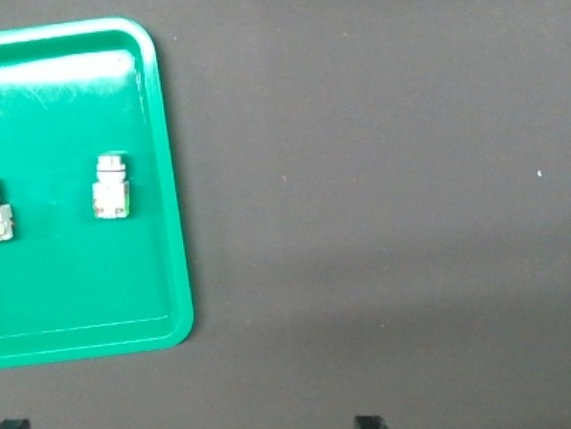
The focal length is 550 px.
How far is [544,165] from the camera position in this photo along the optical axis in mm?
605

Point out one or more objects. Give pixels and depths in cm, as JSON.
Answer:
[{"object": "tray", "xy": [54, 341], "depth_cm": 56.3}]

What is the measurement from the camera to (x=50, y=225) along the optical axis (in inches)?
21.91

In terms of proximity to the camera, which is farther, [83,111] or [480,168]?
[480,168]

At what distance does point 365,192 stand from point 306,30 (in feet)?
0.568

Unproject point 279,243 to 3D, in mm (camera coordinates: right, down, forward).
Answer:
(-8, 32, 588)

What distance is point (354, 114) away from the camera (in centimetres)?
57.4

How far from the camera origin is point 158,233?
57.0 cm

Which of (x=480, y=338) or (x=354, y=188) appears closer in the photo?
(x=354, y=188)

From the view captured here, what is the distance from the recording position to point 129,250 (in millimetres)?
570

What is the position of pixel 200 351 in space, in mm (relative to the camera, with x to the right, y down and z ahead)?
(-94, 152, 598)

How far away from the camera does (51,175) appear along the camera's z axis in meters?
0.549

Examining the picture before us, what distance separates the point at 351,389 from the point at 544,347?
0.223 metres

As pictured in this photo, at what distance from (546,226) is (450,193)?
0.112m

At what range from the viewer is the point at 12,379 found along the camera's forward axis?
579 millimetres

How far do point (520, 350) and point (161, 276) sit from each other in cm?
41.1

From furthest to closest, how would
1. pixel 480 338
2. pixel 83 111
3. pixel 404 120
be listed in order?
1. pixel 480 338
2. pixel 404 120
3. pixel 83 111

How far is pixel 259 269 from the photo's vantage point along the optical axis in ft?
1.935
